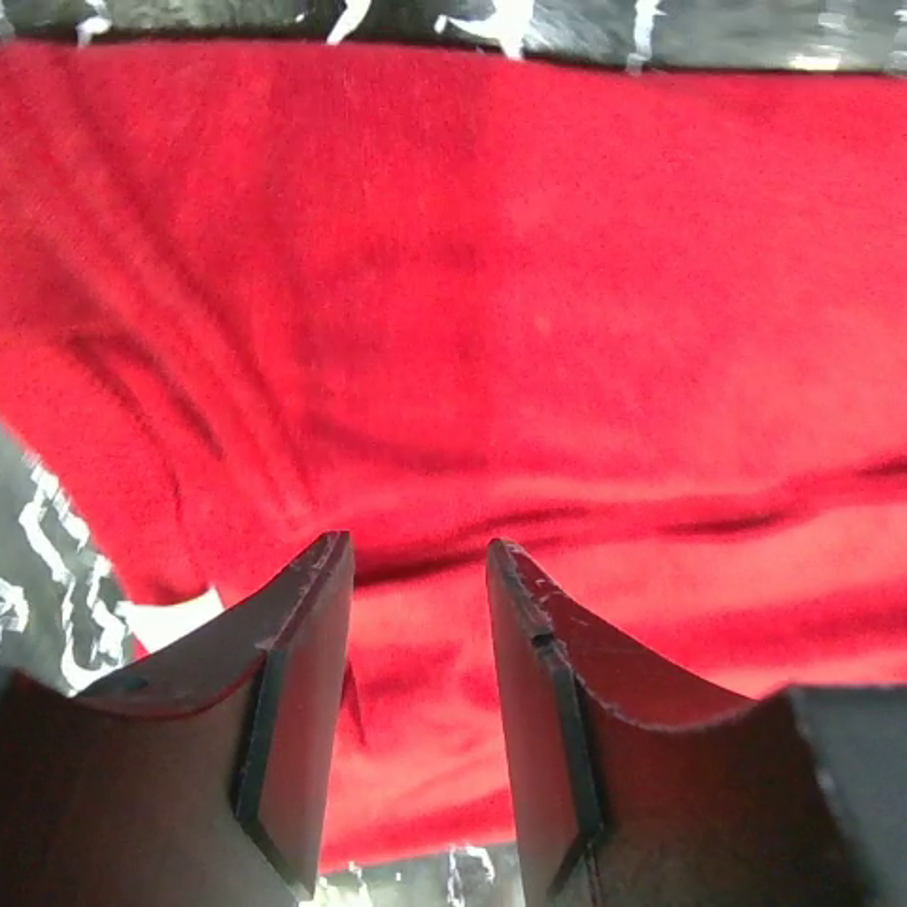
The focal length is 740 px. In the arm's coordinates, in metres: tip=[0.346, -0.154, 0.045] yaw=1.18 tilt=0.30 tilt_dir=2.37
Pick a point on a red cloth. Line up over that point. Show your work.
Red cloth: at (683, 335)
Where the gripper would land: (407, 486)
Gap right in the picture ≈ 0.059 m
Gap up in the picture ≈ 0.036 m
Picture right, in the arm's axes = (cos(yaw), sin(yaw)) = (cos(1.18), sin(1.18)) = (0.381, 0.925)
Picture up, in the arm's axes = (-sin(yaw), cos(yaw)) = (-0.925, 0.381)
Move = gap right · picture right + gap up · picture up = 0.059 · (0.381, 0.925) + 0.036 · (-0.925, 0.381) = (-0.011, 0.068) m
New position = tip + move = (0.346, -0.154) + (-0.011, 0.068) = (0.335, -0.086) m
Distance to move = √((-0.011)² + 0.068²) = 0.069 m
Lined up already (within 0.02 m)? 0.069 ≥ 0.02, so no
